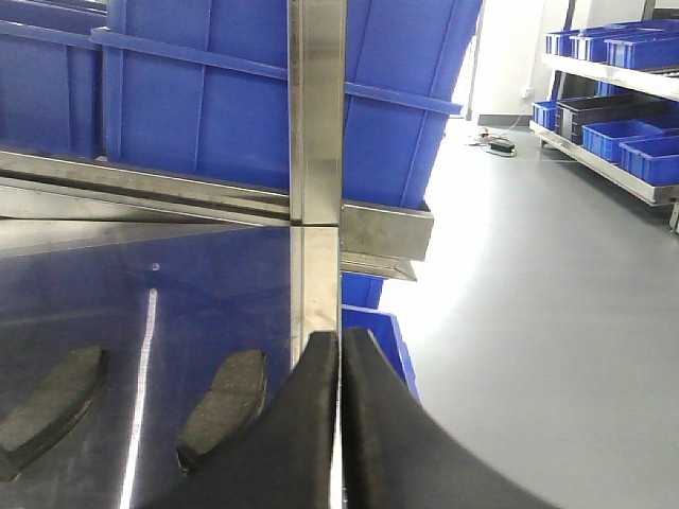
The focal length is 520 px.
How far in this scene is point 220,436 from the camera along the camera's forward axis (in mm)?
302

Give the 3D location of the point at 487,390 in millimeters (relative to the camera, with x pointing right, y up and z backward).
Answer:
(485, -498, -1712)

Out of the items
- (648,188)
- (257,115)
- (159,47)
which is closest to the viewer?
(159,47)

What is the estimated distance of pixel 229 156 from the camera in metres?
0.708

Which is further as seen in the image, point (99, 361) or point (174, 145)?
point (174, 145)

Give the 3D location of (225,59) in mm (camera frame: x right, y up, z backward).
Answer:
(-137, 216, -638)

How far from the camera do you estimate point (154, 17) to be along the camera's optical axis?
0.638 metres

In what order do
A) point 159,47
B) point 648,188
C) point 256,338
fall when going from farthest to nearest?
point 648,188
point 159,47
point 256,338

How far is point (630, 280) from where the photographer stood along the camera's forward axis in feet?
7.913

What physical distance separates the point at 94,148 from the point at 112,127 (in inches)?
3.03

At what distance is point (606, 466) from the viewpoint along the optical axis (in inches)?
56.80

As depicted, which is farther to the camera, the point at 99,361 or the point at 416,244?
the point at 416,244

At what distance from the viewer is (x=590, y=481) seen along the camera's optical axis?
139.4 centimetres

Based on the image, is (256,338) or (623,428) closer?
(256,338)

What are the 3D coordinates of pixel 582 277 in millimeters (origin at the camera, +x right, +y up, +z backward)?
(1131, -182, -2437)

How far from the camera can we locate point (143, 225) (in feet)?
2.061

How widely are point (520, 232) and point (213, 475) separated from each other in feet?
9.844

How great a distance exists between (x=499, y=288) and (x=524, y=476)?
102.9 cm

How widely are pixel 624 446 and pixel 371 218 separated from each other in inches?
50.23

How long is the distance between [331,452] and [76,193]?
647mm

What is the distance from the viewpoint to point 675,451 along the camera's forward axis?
1494 mm

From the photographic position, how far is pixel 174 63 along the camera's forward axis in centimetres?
65.5

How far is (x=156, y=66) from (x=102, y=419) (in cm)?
47.0
